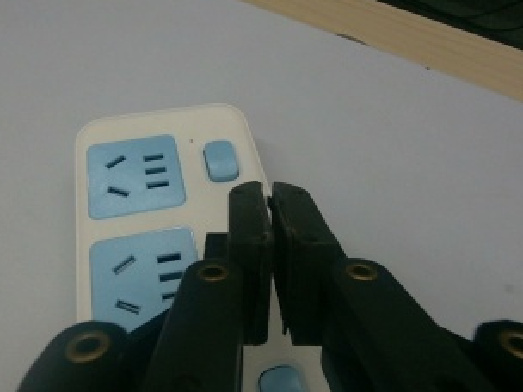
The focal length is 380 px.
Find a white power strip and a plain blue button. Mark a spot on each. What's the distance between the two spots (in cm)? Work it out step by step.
White power strip: pixel (164, 160), depth ≈ 14.4 cm
Plain blue button: pixel (219, 155), depth ≈ 14.5 cm
Difference in the image plane ≈ 2.1 cm
Depth difference = 14.5 - 14.4 = 0.1 cm
Straight-line distance = sqrt(difference in the image plane^2 + depth difference^2) = sqrt(2.1^2 + 0.1^2) = 2.1 cm
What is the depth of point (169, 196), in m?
0.136
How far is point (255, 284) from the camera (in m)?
0.078
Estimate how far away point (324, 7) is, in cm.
27.8
